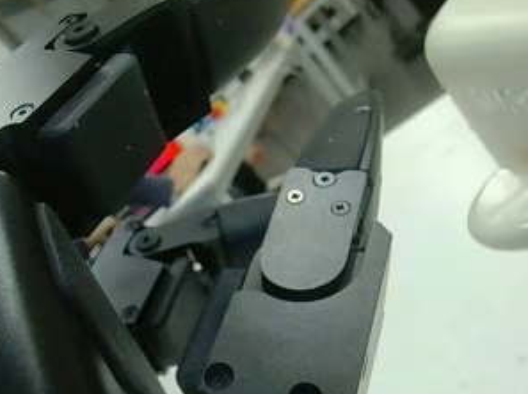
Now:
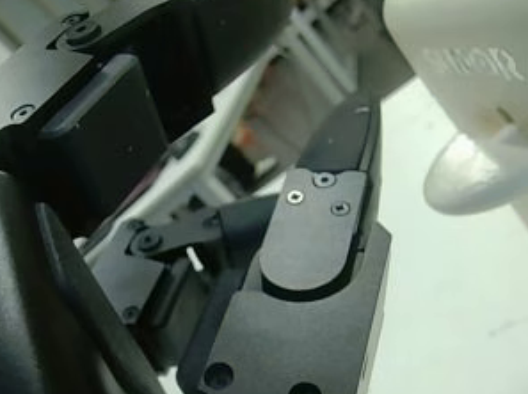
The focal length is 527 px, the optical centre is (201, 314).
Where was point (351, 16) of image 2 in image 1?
[362, 37]
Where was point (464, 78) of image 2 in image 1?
[511, 117]
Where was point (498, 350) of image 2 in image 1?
[526, 377]
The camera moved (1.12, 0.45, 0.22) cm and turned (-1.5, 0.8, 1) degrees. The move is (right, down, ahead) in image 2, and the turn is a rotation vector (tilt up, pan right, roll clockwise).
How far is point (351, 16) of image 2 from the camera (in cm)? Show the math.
Match in image 1: (362, 37)
Lens distortion: small
With the camera's turn undone = (362, 37) rotated by (1.5, -0.8, -1) degrees = (351, 18)
Parallax in y = 18 - 16 = 2 px, too small to triangulate
Depth by eye ≈ 329.8 cm
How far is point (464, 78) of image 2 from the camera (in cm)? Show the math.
Match in image 1: (511, 117)
Lens distortion: small
With the camera's turn undone = (511, 117) rotated by (1.5, -0.8, -1) degrees = (501, 97)
Parallax in x = 501 - 464 = 37 px
Pixels from centre = 501 - 201 = 300 px
Depth = (focal length · move right - pixels from centre · move ahead) / parallax = (527 · 1.12 - 300 · 0.22) / 37 = (590.24 - 66) / 37 = 524.24 / 37 = 14.2 cm
